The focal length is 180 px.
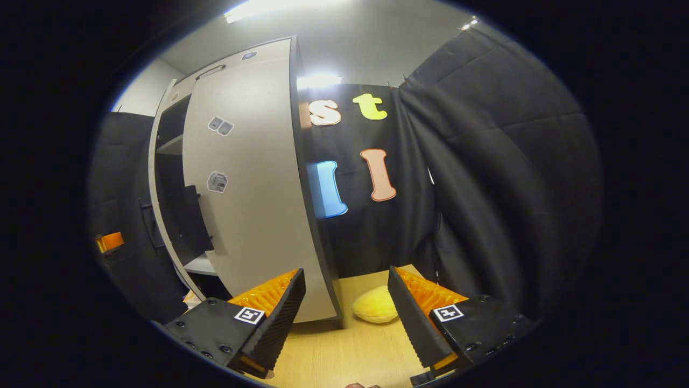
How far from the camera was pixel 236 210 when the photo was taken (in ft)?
0.885

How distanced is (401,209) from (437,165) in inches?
13.19

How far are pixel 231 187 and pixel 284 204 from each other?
0.352 feet

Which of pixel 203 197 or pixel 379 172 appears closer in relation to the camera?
pixel 203 197

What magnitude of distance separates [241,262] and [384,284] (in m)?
0.640

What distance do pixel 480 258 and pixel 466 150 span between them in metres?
0.556

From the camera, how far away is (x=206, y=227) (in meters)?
0.253

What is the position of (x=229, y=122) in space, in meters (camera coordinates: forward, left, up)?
(0.238, 0.217, 0.161)

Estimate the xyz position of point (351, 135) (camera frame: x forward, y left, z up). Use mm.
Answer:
(842, -33, 371)

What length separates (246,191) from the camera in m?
0.272

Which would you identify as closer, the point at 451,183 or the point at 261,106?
the point at 261,106

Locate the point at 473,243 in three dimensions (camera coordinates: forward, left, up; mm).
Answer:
(600, -589, -234)

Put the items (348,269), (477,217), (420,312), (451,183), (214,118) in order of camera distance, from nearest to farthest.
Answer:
(420,312) → (214,118) → (477,217) → (451,183) → (348,269)

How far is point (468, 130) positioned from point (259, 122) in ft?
2.472

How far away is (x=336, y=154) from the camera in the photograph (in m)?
0.807

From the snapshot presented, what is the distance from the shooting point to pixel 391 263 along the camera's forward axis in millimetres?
884

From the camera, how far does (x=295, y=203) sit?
1.000 feet

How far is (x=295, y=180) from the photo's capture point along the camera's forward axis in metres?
0.300

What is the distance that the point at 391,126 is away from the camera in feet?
2.994

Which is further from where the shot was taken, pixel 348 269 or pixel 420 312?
pixel 348 269

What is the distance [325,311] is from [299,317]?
79 mm

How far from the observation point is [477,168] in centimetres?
55.6

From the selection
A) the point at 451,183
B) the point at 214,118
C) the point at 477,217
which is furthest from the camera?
the point at 451,183
